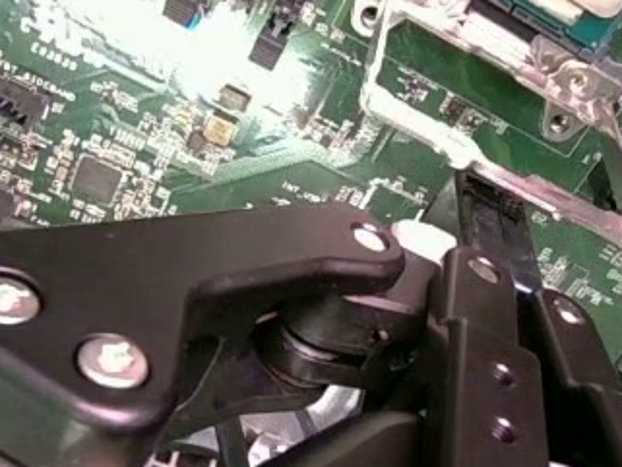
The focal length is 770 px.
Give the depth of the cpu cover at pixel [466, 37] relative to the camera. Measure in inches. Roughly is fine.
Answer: 7 in
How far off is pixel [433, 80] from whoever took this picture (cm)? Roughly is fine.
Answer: 19 cm
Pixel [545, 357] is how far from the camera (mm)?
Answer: 112 mm
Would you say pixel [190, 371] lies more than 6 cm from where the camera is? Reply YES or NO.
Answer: YES
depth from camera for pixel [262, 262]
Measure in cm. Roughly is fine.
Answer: 10 cm
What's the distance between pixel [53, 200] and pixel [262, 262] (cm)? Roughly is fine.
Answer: 14 cm
